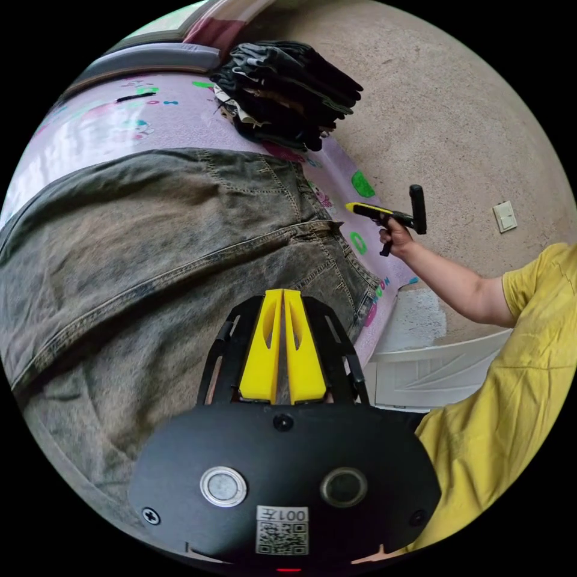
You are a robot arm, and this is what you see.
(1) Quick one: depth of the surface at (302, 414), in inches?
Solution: About 1.9 in
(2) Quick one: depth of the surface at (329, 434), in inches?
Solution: About 1.7 in
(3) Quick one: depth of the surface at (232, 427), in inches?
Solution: About 1.7 in
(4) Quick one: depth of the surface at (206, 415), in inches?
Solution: About 1.8 in
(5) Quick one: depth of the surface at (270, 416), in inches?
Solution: About 1.9 in
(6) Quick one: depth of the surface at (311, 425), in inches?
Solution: About 1.8 in
